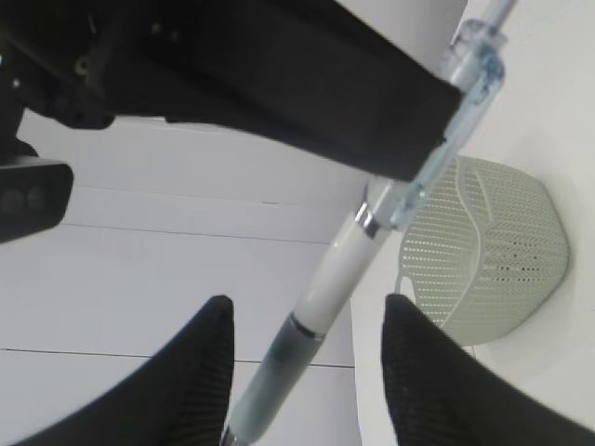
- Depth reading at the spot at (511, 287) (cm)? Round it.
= 40
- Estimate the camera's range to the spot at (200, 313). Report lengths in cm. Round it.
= 11
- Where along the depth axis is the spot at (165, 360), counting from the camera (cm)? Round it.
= 9
